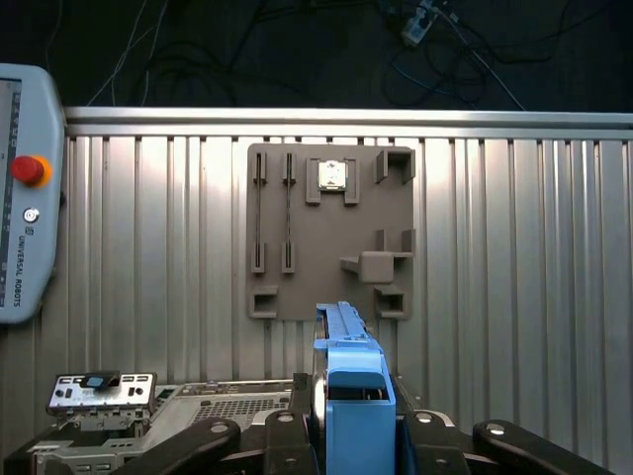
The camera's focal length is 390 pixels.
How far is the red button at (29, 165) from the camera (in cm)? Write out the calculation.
Actual size ≈ 2.9 cm
Endpoints: (22, 181), (34, 157)
Size in pixels = √((34 − 22)² + (181 − 157)²) = 27 px
Depth = focal length × actual size ÷ size in pixels = 390 × 2.9 ÷ 27 = 41.9 cm
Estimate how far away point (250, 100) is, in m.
1.29
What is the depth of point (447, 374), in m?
0.49
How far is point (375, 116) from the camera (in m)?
0.50
